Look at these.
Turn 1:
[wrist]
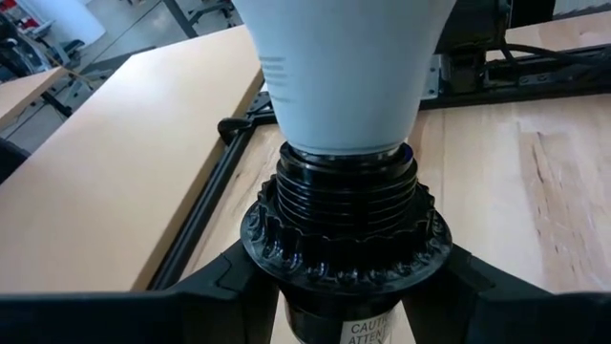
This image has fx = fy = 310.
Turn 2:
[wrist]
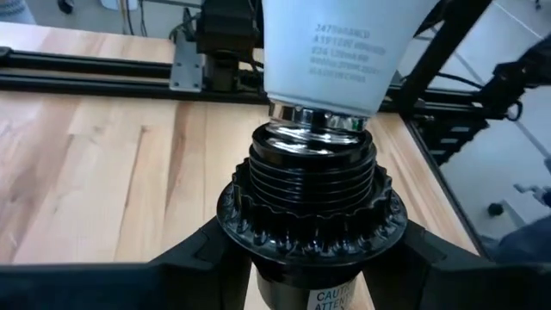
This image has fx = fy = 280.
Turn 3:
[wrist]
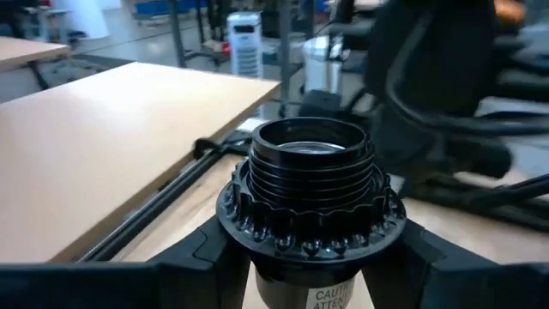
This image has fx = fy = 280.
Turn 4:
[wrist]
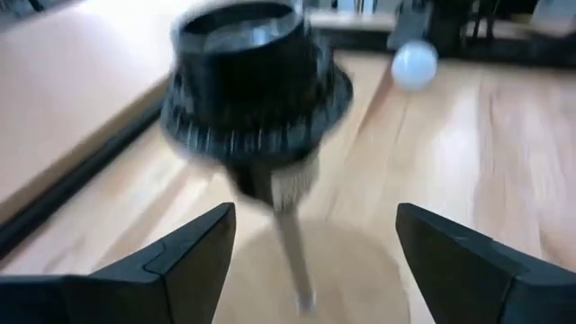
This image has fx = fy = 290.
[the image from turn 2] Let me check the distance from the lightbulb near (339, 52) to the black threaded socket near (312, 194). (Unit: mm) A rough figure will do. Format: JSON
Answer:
{"result_mm": 33}
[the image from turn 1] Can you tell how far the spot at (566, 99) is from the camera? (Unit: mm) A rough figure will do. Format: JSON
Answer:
{"result_mm": 396}
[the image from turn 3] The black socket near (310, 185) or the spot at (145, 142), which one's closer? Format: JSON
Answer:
{"result": "black socket near (310, 185)"}
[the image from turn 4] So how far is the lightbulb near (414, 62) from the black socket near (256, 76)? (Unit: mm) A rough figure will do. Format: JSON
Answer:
{"result_mm": 406}
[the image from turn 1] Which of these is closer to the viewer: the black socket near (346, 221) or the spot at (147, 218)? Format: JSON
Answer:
{"result": "black socket near (346, 221)"}
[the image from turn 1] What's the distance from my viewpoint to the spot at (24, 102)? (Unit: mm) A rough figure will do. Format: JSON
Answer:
{"result_mm": 1181}
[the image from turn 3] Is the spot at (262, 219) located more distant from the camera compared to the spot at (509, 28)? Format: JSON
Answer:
{"result": false}
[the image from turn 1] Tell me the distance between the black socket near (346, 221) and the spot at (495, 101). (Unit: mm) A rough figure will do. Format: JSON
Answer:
{"result_mm": 454}
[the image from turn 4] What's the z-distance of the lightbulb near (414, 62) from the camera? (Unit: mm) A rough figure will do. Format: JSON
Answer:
{"result_mm": 421}
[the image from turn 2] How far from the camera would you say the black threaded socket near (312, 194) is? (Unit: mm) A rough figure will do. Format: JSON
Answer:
{"result_mm": 69}
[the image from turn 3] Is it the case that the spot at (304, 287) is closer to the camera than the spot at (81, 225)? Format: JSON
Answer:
{"result": true}
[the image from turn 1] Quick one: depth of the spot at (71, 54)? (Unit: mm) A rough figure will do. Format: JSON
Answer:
{"result_mm": 3332}
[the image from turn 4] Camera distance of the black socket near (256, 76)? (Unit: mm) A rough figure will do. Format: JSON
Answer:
{"result_mm": 83}
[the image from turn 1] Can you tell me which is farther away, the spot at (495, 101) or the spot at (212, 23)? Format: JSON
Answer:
{"result": "spot at (212, 23)"}
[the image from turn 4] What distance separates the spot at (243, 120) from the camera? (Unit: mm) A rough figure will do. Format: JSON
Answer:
{"result_mm": 87}
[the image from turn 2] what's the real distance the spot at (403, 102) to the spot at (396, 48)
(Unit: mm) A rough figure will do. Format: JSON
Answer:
{"result_mm": 564}
